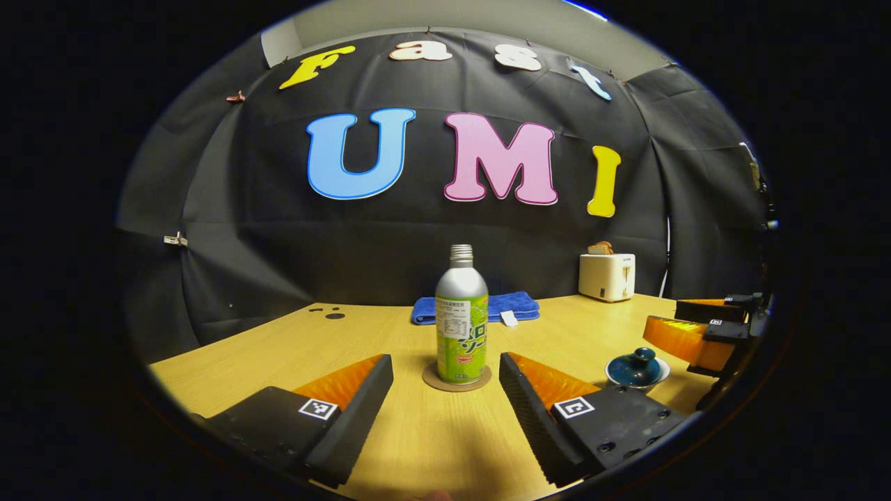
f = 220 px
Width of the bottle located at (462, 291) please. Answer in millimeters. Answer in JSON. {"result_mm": 61}
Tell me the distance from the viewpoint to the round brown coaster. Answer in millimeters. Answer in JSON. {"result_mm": 270}
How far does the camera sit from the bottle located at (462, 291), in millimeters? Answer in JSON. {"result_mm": 240}
